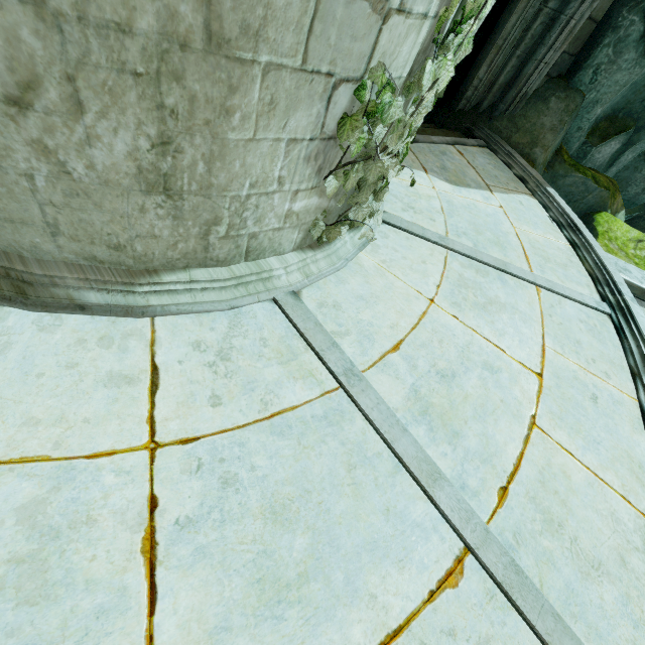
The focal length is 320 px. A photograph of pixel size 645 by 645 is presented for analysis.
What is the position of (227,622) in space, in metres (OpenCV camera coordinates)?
(-0.49, 1.55, 1.67)

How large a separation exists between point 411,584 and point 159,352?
2.28 m

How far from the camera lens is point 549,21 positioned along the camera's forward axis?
247 inches

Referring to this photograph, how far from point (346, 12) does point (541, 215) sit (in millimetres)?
6051

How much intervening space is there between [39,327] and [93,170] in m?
1.15

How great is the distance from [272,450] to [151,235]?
5.63ft

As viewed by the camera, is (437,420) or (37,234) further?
(437,420)

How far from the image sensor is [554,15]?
620 centimetres

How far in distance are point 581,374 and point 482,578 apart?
9.02ft

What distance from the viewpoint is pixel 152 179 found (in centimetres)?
193

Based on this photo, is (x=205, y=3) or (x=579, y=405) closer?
(x=205, y=3)

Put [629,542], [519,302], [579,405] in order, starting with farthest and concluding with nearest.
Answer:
[519,302] > [579,405] > [629,542]

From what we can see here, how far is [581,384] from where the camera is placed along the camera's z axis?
3660 mm

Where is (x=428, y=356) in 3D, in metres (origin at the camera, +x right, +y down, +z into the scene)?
(1.04, 0.33, 3.17)

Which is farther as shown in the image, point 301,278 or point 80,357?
point 301,278

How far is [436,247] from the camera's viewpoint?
14.2ft

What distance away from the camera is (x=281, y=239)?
2857mm

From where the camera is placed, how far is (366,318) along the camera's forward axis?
319 centimetres

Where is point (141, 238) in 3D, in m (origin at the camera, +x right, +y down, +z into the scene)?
(-1.26, -0.59, 2.24)

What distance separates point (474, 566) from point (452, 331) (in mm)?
2063

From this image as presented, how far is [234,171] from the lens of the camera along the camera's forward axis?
2.06 metres

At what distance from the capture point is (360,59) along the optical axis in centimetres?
193

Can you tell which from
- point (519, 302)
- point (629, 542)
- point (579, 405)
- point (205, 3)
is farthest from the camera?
point (519, 302)
